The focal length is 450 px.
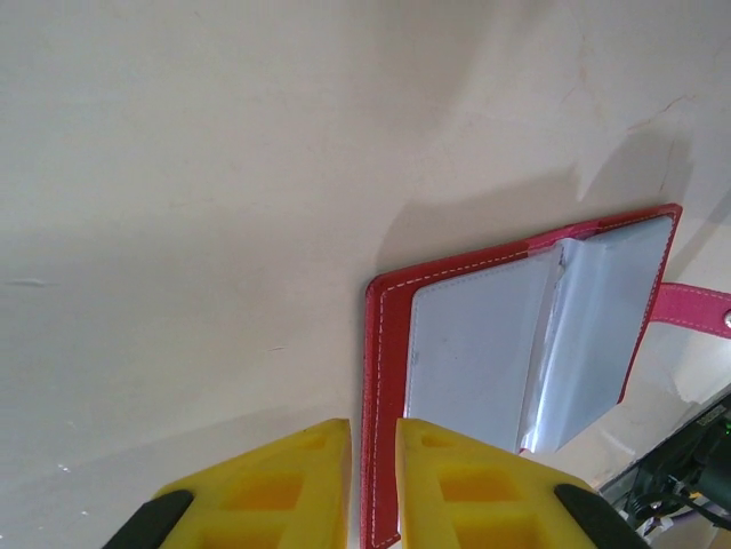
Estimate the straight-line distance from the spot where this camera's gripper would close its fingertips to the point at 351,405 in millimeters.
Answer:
35

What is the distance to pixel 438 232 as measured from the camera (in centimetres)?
12.2

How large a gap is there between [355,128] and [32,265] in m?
0.066

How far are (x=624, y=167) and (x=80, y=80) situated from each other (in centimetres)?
16.7

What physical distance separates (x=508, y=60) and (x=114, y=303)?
0.107 metres

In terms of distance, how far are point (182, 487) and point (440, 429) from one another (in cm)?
4.5

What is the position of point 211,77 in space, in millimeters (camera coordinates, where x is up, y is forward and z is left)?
(35, 78, 27)

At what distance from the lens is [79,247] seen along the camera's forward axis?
77 millimetres

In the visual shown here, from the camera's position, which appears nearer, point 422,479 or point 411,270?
point 422,479

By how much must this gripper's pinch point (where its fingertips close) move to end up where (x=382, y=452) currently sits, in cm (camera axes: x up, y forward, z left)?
(-1.9, 4.2, -0.3)

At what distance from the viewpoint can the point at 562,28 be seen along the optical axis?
0.396 ft

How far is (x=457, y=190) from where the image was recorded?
12.1 centimetres

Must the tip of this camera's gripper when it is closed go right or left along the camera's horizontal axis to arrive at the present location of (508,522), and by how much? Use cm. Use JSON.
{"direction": "right", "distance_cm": 1.7}

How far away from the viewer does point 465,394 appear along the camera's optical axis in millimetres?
145

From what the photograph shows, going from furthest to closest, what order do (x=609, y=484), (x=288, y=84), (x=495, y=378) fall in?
(x=609, y=484) → (x=495, y=378) → (x=288, y=84)

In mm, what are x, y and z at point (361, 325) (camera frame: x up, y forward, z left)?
(-14, 119, 1)

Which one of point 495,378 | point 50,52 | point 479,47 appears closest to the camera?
point 50,52

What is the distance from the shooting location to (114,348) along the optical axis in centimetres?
8.6

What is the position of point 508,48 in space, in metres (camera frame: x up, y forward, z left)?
(0.057, 0.113, -0.036)

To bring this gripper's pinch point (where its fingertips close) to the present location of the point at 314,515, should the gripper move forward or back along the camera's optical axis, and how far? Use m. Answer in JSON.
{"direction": "back", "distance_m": 0.035}

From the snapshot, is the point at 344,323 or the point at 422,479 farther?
the point at 344,323

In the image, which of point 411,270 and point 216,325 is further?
point 411,270

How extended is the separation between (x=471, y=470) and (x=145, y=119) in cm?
7.9

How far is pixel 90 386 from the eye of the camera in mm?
86

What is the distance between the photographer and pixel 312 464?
71mm

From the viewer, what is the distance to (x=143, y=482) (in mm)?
100

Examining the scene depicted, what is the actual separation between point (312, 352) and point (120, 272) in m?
0.049
